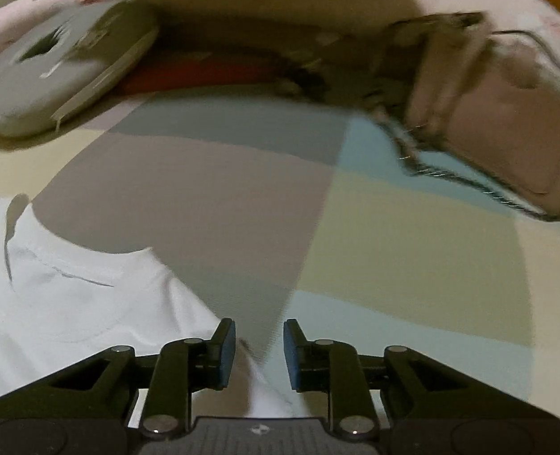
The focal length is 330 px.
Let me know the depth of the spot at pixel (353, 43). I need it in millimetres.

390 millimetres

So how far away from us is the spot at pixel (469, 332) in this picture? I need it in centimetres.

17.4 centimetres

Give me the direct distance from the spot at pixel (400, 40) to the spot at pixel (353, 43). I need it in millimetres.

68 millimetres

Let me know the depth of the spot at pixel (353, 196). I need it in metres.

0.249 metres

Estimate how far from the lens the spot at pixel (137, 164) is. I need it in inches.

10.6 inches

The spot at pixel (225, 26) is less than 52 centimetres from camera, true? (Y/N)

Y

